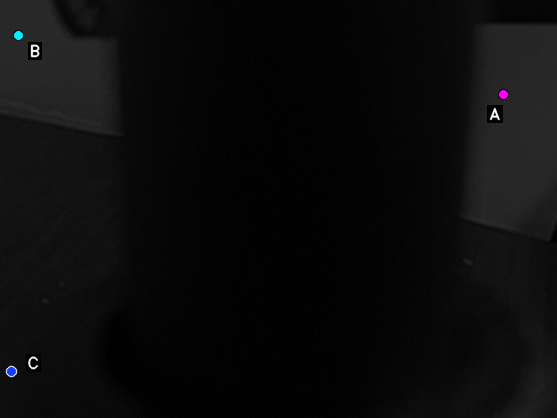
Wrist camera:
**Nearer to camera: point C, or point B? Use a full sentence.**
When point C and point B are compared by distance to the camera, the closer is point C.

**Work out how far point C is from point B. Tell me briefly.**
Straight-line distance, point C to point B: 479 mm.

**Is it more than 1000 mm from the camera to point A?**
no

